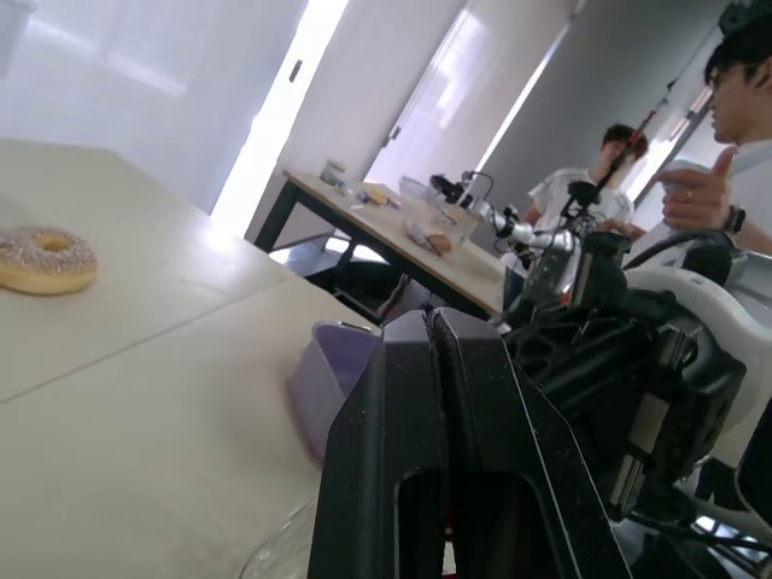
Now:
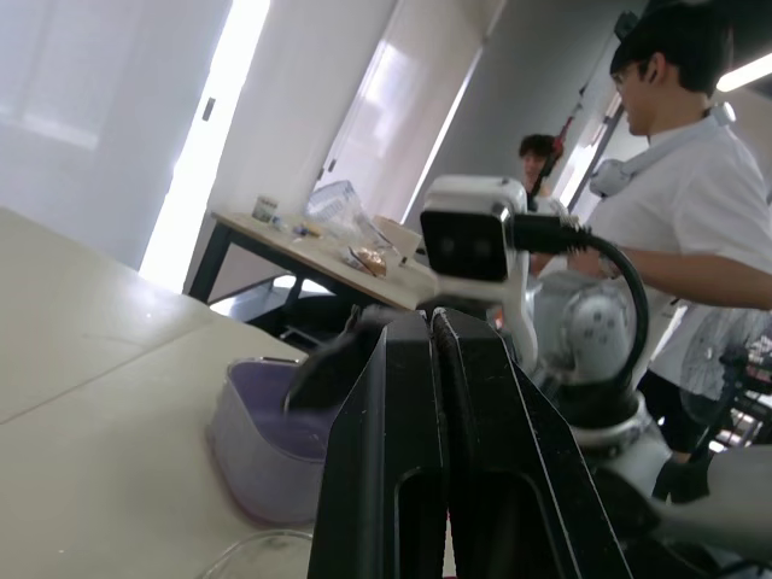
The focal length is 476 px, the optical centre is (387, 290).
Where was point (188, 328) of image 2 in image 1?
[268, 284]
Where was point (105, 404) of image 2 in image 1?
[201, 346]
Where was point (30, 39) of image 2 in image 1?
out of view
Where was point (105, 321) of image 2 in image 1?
[196, 268]
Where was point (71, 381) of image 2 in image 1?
[172, 321]
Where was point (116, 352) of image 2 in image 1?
[207, 299]
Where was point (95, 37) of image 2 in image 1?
out of view
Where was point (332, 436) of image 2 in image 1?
on the gripper
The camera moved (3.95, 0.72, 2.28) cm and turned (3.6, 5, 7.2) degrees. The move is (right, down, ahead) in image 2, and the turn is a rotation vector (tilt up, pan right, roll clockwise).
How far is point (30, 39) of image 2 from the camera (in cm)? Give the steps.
Same point in image 1: out of view, so can't triangulate
Estimated depth ≈ 80.8 cm
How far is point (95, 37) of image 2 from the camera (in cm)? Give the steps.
Same point in image 1: out of view, so can't triangulate
Estimated depth ≈ 92.1 cm
